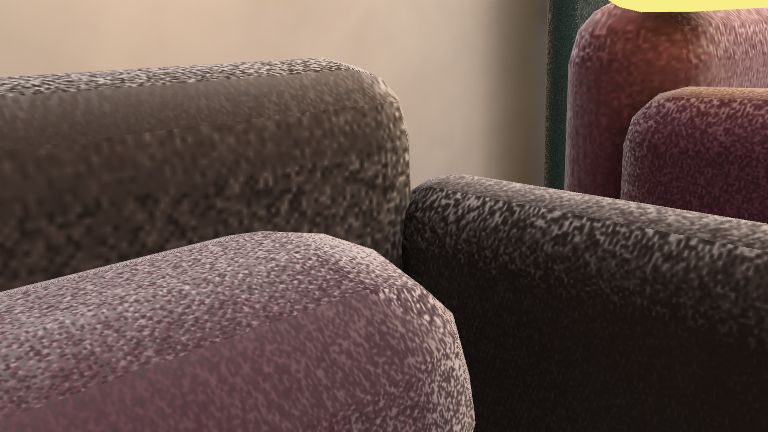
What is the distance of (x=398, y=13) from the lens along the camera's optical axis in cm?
187.8

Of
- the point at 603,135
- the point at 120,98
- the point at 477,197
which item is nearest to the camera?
the point at 120,98

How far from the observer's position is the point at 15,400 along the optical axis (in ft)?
0.659

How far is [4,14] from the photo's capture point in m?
1.231

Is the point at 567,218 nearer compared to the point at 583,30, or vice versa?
the point at 567,218

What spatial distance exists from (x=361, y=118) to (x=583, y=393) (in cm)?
27.7

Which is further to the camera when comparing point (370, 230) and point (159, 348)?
point (370, 230)

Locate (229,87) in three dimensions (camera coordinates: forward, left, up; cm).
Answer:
(49.0, 11.6, 9.7)

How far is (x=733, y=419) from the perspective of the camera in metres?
0.397

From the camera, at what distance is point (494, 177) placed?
2.301 m

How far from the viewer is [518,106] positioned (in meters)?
2.323

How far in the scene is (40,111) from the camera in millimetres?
403

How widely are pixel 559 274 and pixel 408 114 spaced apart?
5.045 feet

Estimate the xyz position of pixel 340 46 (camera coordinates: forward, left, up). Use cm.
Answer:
(176.1, 11.7, 45.8)

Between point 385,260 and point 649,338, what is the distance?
209mm

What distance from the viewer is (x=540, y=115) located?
2420mm

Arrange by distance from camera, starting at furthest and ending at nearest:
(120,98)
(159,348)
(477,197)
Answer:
1. (477,197)
2. (120,98)
3. (159,348)

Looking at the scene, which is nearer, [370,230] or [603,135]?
[370,230]

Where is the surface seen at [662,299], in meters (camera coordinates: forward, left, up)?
(0.419, -0.179, -0.054)

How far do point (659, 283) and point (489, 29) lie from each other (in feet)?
6.096

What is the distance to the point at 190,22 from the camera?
4.834ft

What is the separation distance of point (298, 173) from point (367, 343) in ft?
0.849

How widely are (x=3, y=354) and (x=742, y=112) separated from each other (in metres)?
0.657
